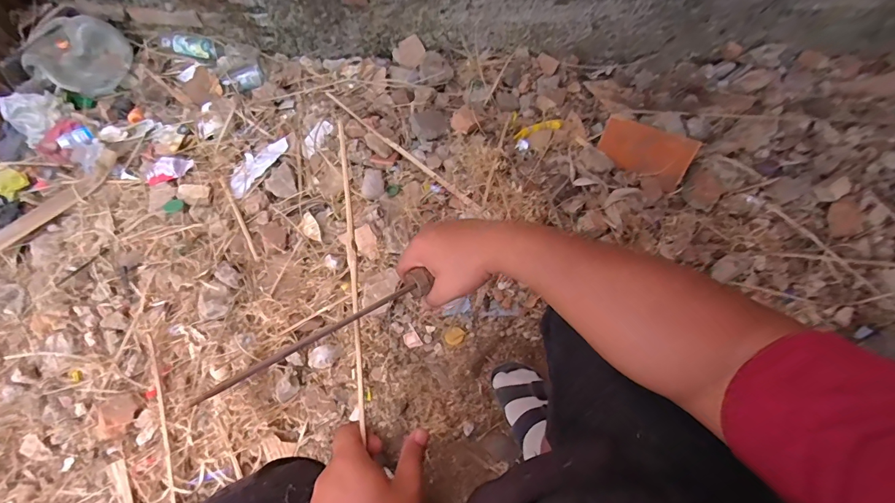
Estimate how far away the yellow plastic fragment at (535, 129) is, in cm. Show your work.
Opposite edges: (514, 135), (563, 122)
Real size ≈ 12.9 cm
Size in pixels = √((563 - 514)² + (135 - 122)²) = 51 px
Focal length ≈ 390 px
Distance from the camera = focal length · real size / size in pixels = 390 · 12.9 / 51 = 98.6 cm
